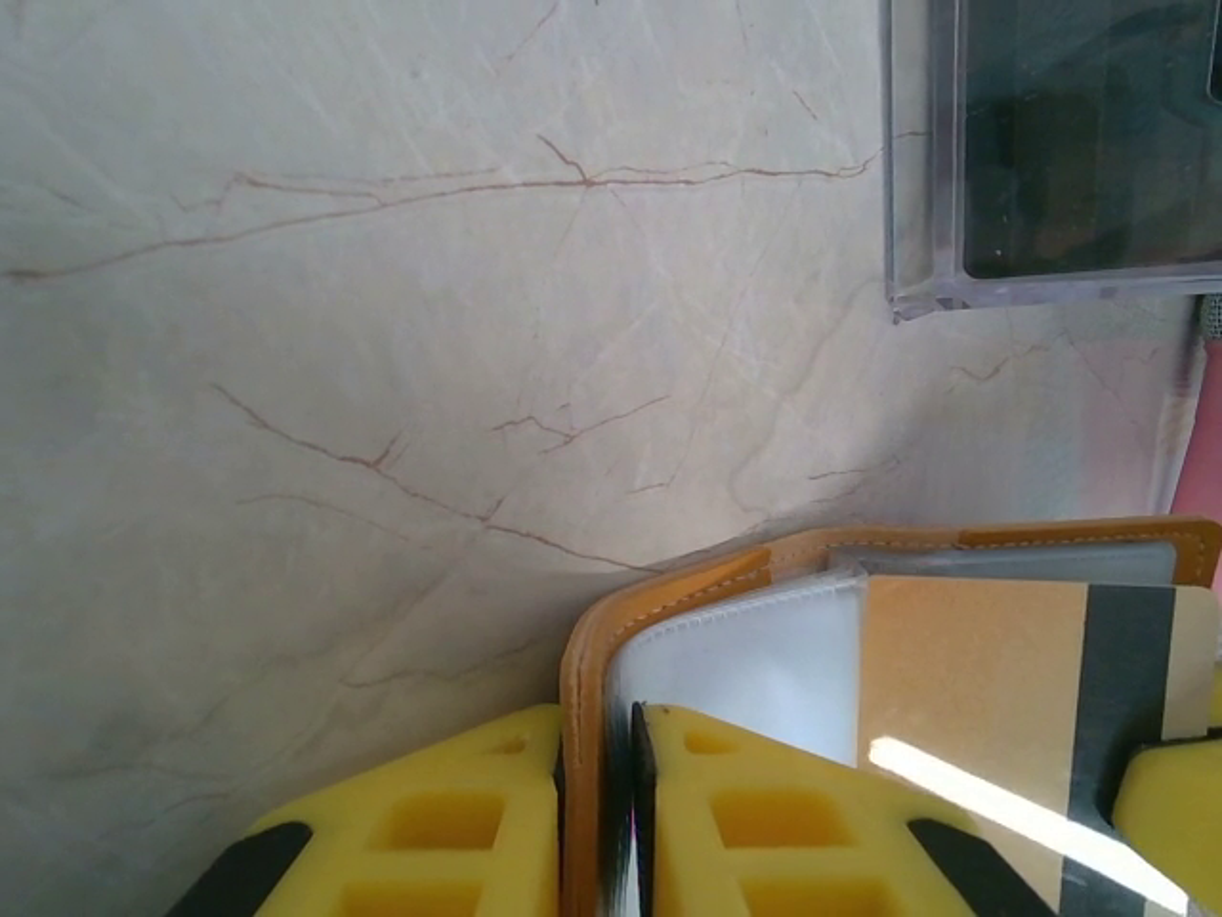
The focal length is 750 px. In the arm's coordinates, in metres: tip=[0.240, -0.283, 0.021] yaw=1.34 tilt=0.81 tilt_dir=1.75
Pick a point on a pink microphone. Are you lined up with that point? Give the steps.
Pink microphone: pixel (1198, 495)
Going straight down, the gripper lands at: (606, 744)
Error right in the image ≈ 0.302 m
Error up in the image ≈ -0.010 m, after correcting for the viewing angle (in raw pixels, the point is above the landing spot)
Image right, in the arm's axes = (cos(yaw), sin(yaw)) = (cos(1.34), sin(1.34)) = (0.229, 0.973)
Image up, in the arm's axes = (-sin(yaw), cos(yaw)) = (-0.973, 0.229)
Move = error right × image right + error up × image up = 0.302 × (0.229, 0.973) + (-0.010) × (-0.973, 0.229) = (0.079, 0.292) m
Target = tip + move = (0.240, -0.283) + (0.079, 0.292) = (0.319, 0.009) m
Length of the move = √(0.079² + 0.292²) = 0.302 m
Lined up (within 0.02 m)? 0.302 ≥ 0.02, so no
